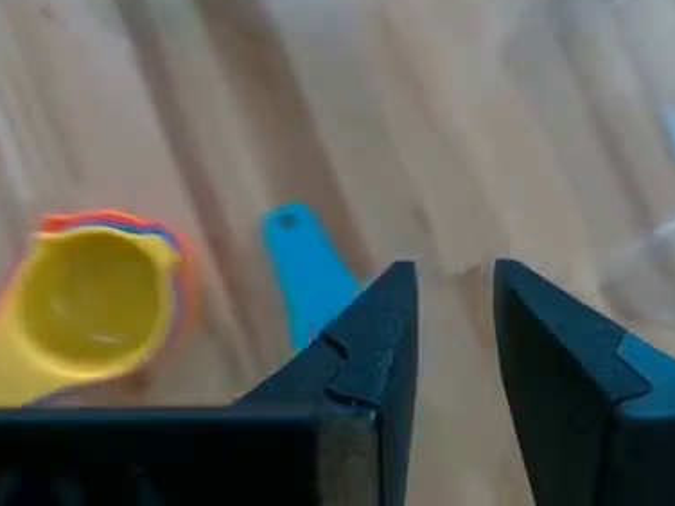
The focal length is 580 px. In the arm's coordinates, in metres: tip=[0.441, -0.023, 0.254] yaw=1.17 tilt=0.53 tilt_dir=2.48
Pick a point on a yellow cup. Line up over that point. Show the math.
Yellow cup: pixel (78, 325)
Where the gripper would land: (364, 274)
Offset right in the picture ~ -0.153 m
Offset up in the picture ~ -0.027 m
Picture right, in the arm's axes = (cos(yaw), sin(yaw)) = (cos(1.17), sin(1.17)) = (0.390, 0.921)
Picture up, in the arm's axes = (-sin(yaw), cos(yaw)) = (-0.921, 0.390)
Move = offset right * picture right + offset up * picture up = -0.153 * (0.390, 0.921) + (-0.027) * (-0.921, 0.390) = (-0.035, -0.151) m
Target = tip + move = (0.441, -0.023) + (-0.035, -0.151) = (0.406, -0.174) m
Length of the move = sqrt((-0.035)**2 + (-0.151)**2) = 0.155 m
Already lined up (within 0.02 m)? 0.155 >= 0.02, so no
